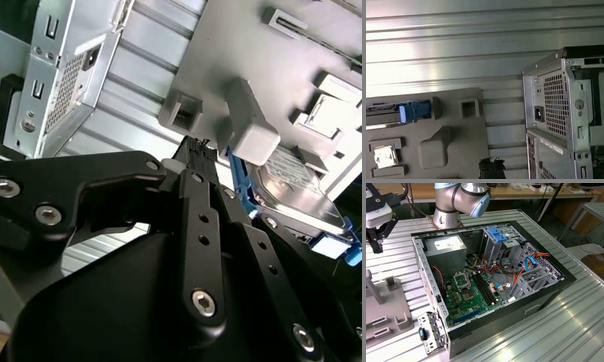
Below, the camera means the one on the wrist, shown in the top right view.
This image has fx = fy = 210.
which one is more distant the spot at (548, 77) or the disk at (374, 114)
The spot at (548, 77).
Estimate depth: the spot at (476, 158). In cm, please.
35.8 centimeters.
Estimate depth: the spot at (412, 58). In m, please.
0.364 meters.
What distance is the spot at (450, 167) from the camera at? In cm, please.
35.4 centimeters.
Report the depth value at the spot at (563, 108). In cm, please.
25.1 centimeters.
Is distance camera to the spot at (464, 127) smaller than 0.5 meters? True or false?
True.
